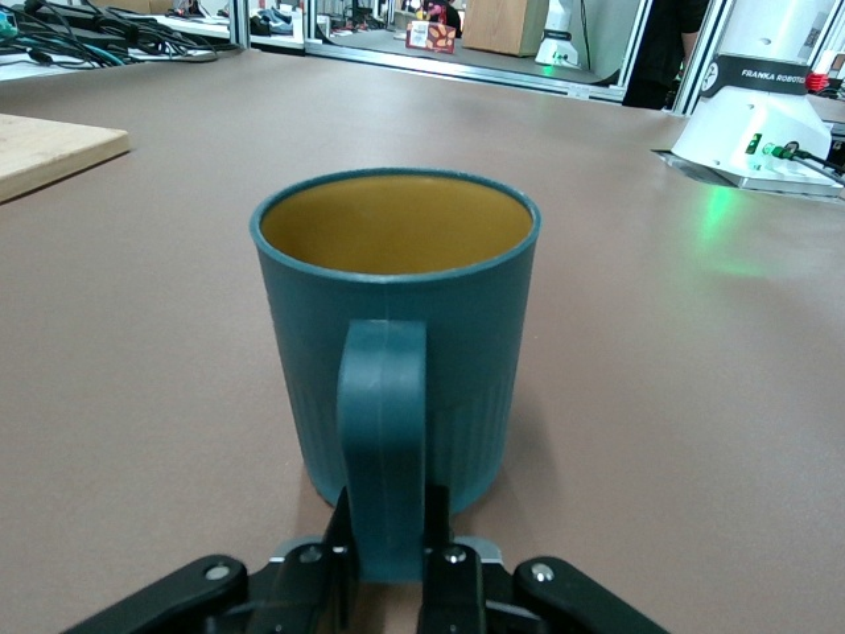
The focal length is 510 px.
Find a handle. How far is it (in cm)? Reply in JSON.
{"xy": [383, 363], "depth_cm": 11.2}
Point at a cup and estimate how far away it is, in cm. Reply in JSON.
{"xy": [420, 366], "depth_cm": 11.2}
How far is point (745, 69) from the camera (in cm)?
65.7
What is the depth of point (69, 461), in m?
0.176
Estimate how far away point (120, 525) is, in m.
0.158
